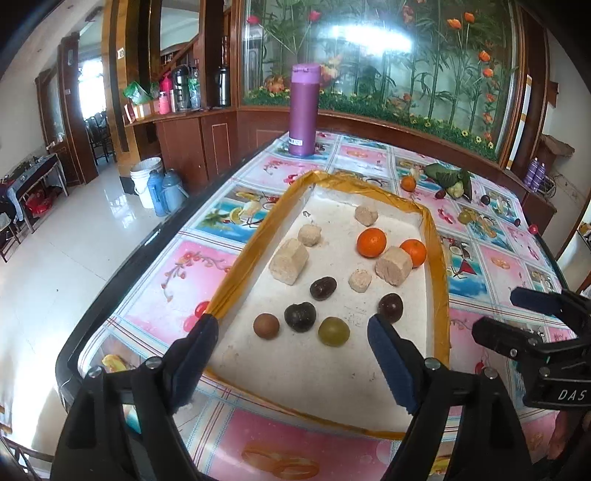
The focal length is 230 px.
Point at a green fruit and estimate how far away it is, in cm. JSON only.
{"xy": [333, 331], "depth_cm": 16.9}
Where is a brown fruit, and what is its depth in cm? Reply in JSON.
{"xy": [266, 326], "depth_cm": 17.2}
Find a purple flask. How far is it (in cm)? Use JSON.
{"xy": [304, 109], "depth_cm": 41.4}
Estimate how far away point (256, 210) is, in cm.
31.9
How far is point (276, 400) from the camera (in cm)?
14.4
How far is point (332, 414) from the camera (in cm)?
13.6
